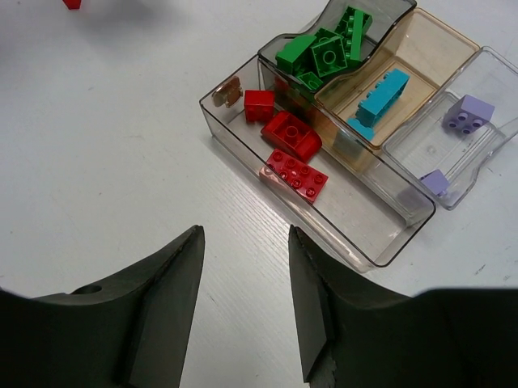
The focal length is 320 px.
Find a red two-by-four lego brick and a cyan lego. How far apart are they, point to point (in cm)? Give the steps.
Red two-by-four lego brick: at (308, 181), depth ≈ 32.0 cm
Cyan lego: at (389, 89), depth ≈ 33.5 cm
Gap in the image plane ≈ 13.3 cm
Depth gap = 33.5 - 32.0 = 1.5 cm
Total distance = √(gap in the image plane² + depth gap²) = √(13.3² + 1.5²) = 13.4 cm
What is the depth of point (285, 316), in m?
0.30
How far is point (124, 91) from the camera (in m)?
0.39
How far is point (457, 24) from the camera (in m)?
0.40
